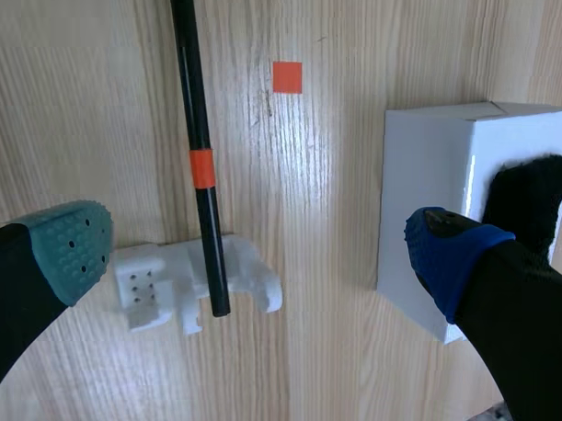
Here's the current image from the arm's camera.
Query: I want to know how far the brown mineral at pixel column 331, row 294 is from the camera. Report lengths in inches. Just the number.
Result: Not in view
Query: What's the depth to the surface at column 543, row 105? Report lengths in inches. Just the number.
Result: 9.7
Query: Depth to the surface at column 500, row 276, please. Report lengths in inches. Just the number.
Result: 2.9
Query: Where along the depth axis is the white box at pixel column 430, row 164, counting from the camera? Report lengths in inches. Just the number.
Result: 8.8
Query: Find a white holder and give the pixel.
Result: column 148, row 286
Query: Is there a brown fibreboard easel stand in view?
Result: No
